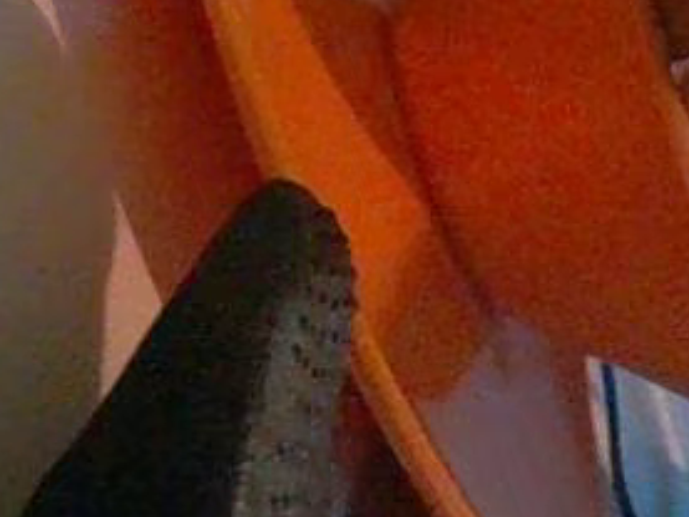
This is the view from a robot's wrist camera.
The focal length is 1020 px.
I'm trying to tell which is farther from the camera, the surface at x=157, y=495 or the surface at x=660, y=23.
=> The surface at x=660, y=23 sits farther back.
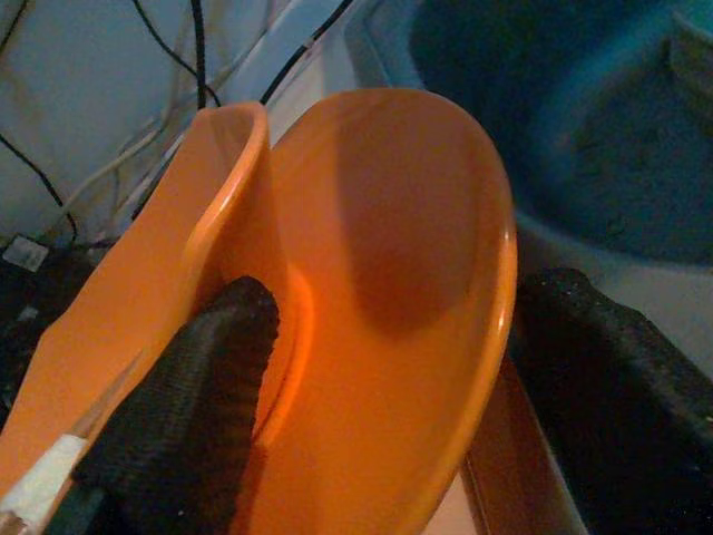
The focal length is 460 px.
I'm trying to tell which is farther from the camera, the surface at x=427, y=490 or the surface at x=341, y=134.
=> The surface at x=341, y=134 sits farther back.
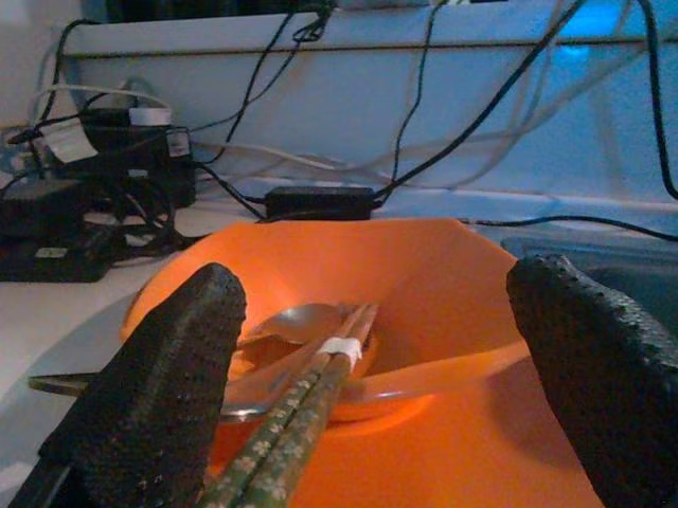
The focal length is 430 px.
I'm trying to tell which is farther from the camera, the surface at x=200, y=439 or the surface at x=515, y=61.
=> The surface at x=515, y=61 sits farther back.
